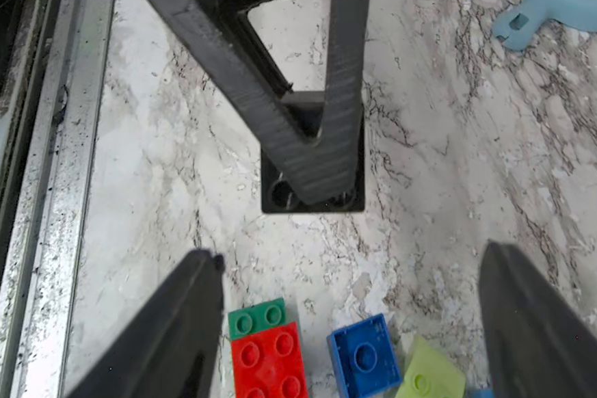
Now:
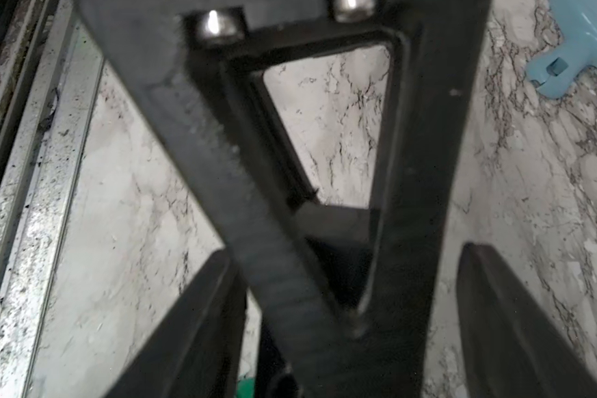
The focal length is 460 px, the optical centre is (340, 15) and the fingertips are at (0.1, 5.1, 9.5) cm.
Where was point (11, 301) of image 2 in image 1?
[46, 268]
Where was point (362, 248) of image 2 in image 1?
[319, 105]
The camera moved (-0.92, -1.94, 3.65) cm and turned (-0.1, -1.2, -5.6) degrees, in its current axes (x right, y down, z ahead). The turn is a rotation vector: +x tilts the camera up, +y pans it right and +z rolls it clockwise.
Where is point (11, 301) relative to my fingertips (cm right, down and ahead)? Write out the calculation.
In image 1: (46, 268)
Lens distortion: small
Corrected for the turn = (46, 268) rotated by (0.1, 1.2, 5.6) degrees = (37, 235)
Shift in y = 235 - 301 = -66 px
Pixels from centre = 235 - 15 = 220 px
Depth = (focal length * move down - pixels from centre * move ahead) / shift = (460 * (-1.94) - 220 * 3.65) / (-66) = (-892.4 - 803) / (-66) = -1695.4 / (-66) = 25.7 cm
Right of the camera ≈ -18.4 cm
Down from the camera ≈ 14.9 cm
Offset = (right, down, depth) - fingertips = (-18.4, 14.9, 25.7) - (0.1, 5.1, 9.5) = (-18.5, 9.8, 16.2) cm
Between the fingers? no
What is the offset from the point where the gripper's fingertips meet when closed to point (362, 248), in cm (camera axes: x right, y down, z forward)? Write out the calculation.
In image 1: (319, 105)
Lens distortion: small
Corrected for the turn = (319, 105) rotated by (0.1, 1.2, 5.6) degrees = (320, 102)
Shift in y = 102 - 248 = -146 px
Pixels from centre = 102 - 15 = 87 px
Depth = (focal length * move down - pixels from centre * move ahead) / shift = (460 * (-1.94) - 87 * 3.65) / (-146) = (-892.4 - 317.55) / (-146) = -1209.95 / (-146) = 8.3 cm
Right of the camera ≈ 0.4 cm
Down from the camera ≈ 3.9 cm
Offset = (right, down, depth) - fingertips = (0.4, 3.9, 8.3) - (0.1, 5.1, 9.5) = (0.3, -1.2, -1.2) cm
Between the fingers? maybe
